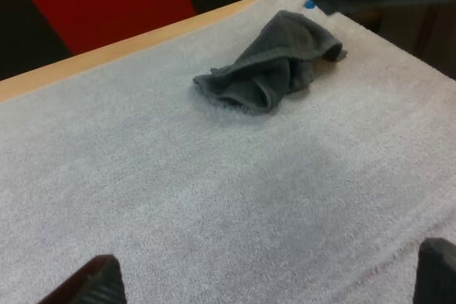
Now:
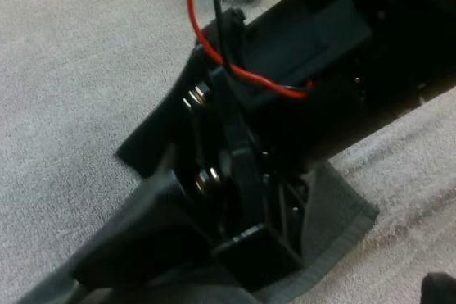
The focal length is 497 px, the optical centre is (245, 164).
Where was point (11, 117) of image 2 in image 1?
[58, 242]
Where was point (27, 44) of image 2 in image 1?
[70, 172]
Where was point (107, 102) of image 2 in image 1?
[144, 219]
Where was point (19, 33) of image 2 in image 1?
[63, 162]
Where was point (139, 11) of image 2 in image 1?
[169, 130]
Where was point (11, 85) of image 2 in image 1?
[57, 212]
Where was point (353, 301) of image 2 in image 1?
out of view
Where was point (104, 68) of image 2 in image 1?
[140, 187]
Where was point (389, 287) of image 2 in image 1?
out of view
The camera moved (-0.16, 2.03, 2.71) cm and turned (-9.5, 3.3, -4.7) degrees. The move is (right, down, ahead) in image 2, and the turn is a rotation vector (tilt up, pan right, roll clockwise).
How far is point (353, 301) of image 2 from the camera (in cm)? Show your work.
In image 1: out of view, so can't triangulate
Estimated depth ≈ 39.5 cm
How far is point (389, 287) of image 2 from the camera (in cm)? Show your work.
In image 1: out of view, so can't triangulate
Estimated depth ≈ 40.8 cm
